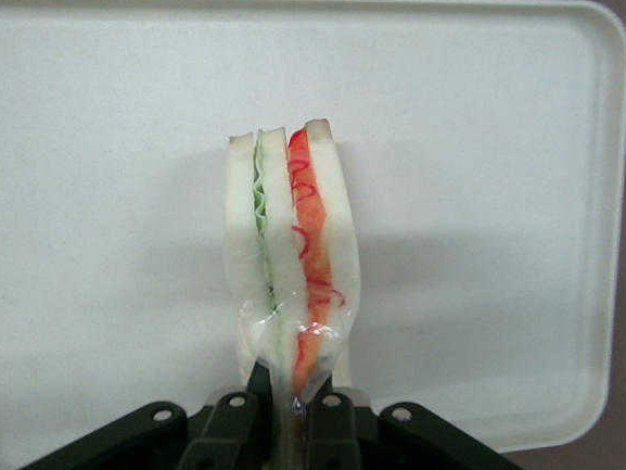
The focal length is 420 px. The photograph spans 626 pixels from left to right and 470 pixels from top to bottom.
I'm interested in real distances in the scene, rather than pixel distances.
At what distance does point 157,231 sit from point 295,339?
0.130 meters

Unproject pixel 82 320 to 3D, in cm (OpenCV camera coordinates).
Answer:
(-12.4, 4.6, 23.1)

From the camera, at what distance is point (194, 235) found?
230mm

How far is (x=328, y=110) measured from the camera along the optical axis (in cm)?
22.7

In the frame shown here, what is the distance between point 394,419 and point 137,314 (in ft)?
0.566

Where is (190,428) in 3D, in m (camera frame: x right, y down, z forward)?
(-0.033, 0.052, 0.114)

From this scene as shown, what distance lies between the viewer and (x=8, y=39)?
0.682ft

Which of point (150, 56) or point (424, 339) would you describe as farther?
point (424, 339)

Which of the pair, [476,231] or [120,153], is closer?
[120,153]

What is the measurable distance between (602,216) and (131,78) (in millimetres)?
281

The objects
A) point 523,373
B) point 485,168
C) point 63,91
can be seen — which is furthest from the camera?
point 523,373

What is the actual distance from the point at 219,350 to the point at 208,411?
4.77 inches

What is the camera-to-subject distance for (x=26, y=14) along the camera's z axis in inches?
8.14

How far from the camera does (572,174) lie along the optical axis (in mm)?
246

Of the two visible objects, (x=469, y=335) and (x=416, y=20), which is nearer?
(x=416, y=20)

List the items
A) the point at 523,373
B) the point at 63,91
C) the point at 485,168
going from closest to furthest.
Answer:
the point at 63,91 < the point at 485,168 < the point at 523,373

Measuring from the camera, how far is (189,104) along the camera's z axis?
0.220 meters

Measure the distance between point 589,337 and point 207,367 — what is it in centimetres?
23.8

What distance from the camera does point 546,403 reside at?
0.266 meters

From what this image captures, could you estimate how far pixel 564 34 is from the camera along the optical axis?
0.234 metres

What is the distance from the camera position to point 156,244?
0.752 ft

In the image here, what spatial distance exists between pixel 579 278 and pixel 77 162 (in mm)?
297

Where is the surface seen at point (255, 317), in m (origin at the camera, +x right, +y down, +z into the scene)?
(-0.018, 0.026, 0.134)
